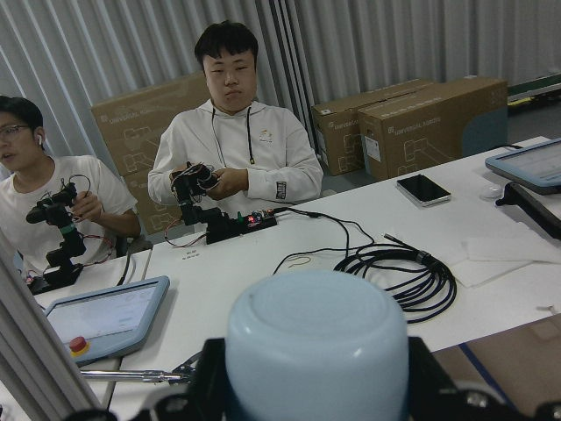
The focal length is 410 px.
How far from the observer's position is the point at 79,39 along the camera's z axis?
2.862 meters

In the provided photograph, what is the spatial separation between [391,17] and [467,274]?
2.968 meters

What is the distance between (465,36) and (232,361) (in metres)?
3.852

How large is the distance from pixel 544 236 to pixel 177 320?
0.759 meters

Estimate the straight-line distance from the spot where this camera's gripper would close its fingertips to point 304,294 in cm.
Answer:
3.8

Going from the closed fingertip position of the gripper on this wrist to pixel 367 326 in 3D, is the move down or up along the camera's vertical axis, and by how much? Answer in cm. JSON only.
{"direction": "up", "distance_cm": 2.4}

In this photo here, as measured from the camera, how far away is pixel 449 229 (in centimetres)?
90.6

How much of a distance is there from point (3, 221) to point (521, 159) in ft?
5.245

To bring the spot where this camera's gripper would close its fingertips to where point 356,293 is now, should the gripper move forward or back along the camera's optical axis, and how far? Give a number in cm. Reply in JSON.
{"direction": "back", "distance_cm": 2.4}

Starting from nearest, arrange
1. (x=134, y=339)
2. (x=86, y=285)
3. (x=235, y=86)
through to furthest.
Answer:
(x=134, y=339) → (x=86, y=285) → (x=235, y=86)

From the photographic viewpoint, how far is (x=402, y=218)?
3.240 feet

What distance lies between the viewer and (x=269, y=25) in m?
3.032

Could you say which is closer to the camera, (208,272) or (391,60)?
(208,272)

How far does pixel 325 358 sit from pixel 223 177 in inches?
47.30

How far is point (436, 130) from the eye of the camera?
2.691m

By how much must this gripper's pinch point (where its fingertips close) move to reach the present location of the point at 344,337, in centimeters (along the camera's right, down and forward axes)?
(0.5, -2.3, -4.8)

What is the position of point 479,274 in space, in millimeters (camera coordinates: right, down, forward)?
(367, 118, 758)

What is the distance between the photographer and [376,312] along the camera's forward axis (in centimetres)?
12.5

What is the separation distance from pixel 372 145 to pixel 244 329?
2.840 m

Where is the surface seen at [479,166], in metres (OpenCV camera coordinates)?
(0.548, -0.124, 1.136)

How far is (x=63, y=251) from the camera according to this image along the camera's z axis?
3.568ft

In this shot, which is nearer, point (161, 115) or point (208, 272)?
point (208, 272)

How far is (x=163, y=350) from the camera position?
771mm

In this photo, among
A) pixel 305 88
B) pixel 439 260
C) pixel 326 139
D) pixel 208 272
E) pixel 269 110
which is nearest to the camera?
pixel 439 260

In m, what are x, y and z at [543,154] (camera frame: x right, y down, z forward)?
(0.671, -0.143, 1.041)

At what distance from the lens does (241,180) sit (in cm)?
131.7

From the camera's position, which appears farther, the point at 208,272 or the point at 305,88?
the point at 305,88
